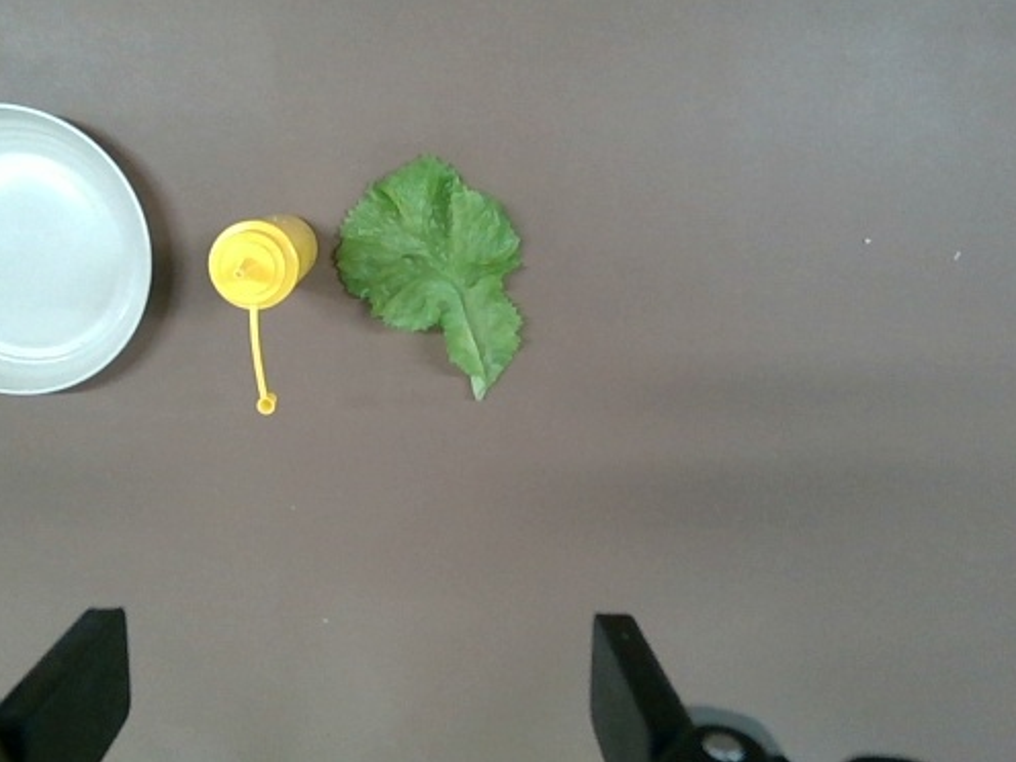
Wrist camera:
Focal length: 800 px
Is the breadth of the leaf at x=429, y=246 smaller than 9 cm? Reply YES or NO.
NO
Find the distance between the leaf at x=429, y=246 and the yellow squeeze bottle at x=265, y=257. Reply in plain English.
The yellow squeeze bottle at x=265, y=257 lies at a distance from the leaf at x=429, y=246 of about 162 mm.
